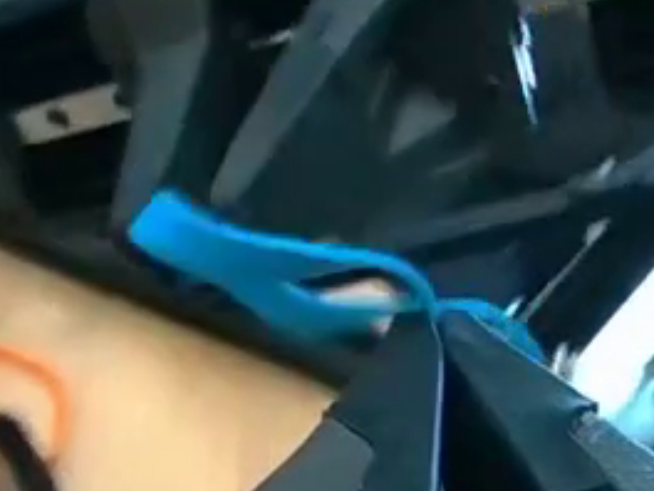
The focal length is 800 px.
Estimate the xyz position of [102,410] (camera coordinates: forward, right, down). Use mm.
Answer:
(411, -113, 83)

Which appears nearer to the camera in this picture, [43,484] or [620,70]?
[620,70]

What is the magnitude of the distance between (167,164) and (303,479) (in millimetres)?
67

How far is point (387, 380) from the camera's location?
0.271ft

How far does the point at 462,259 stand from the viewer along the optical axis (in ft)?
1.75

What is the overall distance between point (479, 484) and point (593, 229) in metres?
0.48

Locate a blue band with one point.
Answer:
(263, 271)

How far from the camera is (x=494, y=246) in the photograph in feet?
1.72

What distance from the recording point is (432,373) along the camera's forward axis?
84 mm

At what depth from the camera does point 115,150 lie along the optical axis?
0.21 meters

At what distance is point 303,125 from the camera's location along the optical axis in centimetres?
11.8

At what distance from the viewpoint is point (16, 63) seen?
19.1cm

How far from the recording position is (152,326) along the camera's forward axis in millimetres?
487

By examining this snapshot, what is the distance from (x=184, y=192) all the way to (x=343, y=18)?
0.127 feet

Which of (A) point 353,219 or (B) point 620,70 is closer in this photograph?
(A) point 353,219

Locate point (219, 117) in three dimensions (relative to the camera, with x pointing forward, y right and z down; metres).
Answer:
(0.142, -0.019, -0.023)
